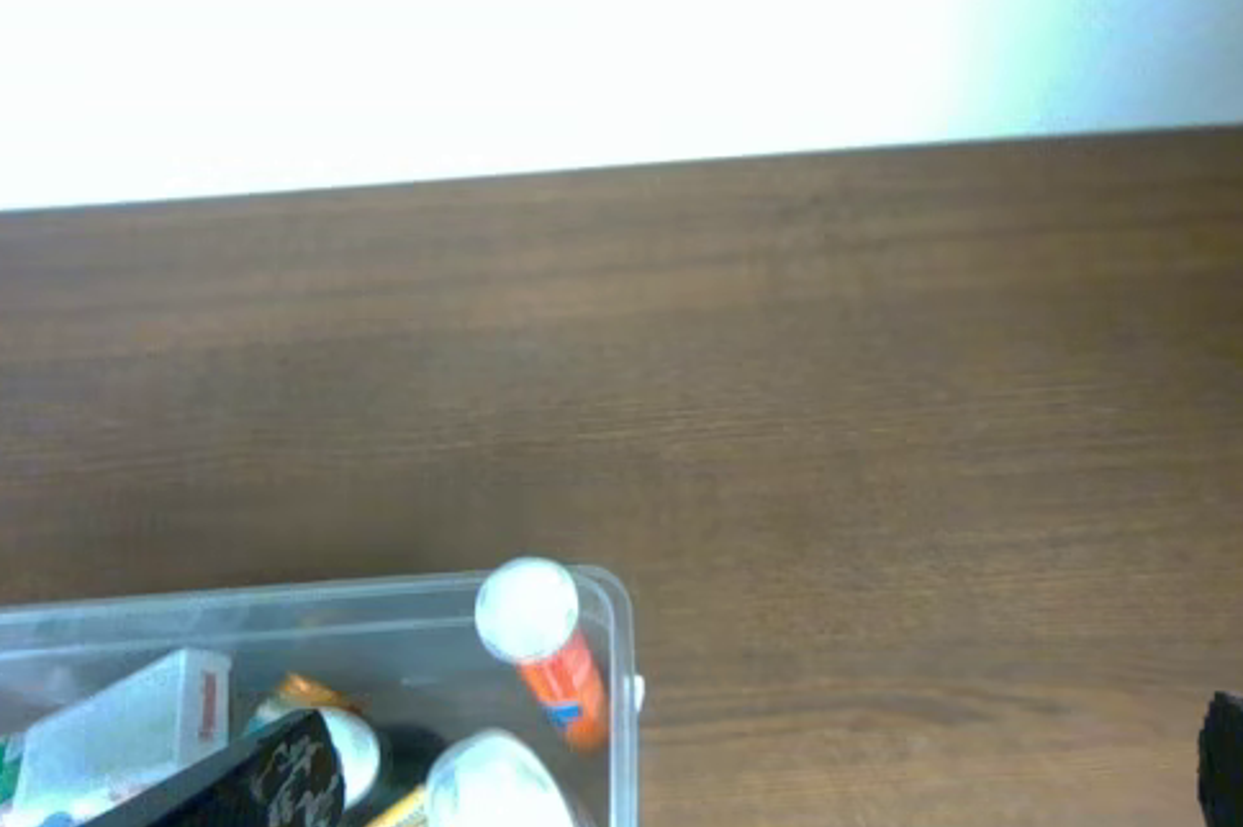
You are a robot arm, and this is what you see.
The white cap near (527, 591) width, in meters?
Approximately 0.034 m.
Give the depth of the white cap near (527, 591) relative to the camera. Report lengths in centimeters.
Around 28.4 cm.
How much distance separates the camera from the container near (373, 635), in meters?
Around 0.363 m.
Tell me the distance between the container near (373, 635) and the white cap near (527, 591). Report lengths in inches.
roughly 4.8 in
